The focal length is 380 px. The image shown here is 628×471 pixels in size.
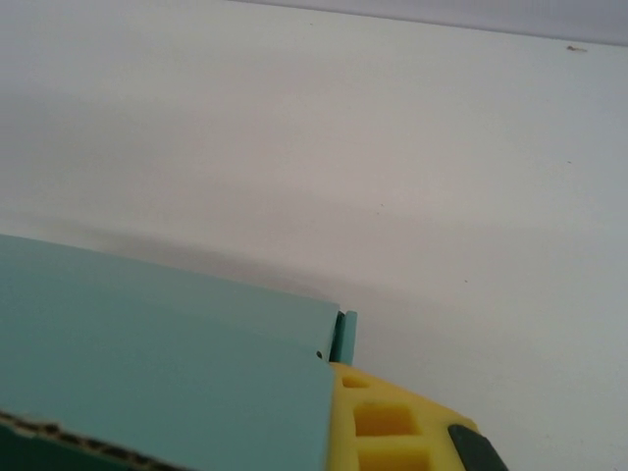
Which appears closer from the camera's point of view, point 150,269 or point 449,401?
point 449,401

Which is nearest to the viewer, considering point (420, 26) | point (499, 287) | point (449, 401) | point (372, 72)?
point (449, 401)

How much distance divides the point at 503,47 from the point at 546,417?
0.34 meters

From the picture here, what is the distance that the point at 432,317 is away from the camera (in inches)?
7.71

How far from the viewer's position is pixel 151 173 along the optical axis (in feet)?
0.84

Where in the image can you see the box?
(167, 373)

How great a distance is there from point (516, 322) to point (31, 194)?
0.30 m

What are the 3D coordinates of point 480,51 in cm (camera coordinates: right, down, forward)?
(15.7, -17.5, 36.2)

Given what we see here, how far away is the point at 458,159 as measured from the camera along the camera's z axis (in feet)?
0.88

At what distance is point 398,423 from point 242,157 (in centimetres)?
22.4

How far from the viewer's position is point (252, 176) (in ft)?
0.84

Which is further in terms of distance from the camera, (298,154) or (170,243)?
(298,154)

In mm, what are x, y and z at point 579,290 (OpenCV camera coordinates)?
(143, 31, 206)

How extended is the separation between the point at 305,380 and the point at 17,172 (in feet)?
0.89

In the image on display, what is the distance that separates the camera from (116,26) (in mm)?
381

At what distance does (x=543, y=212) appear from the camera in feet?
0.79

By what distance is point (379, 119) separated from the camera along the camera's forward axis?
29.5 cm

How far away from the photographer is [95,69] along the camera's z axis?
332 mm
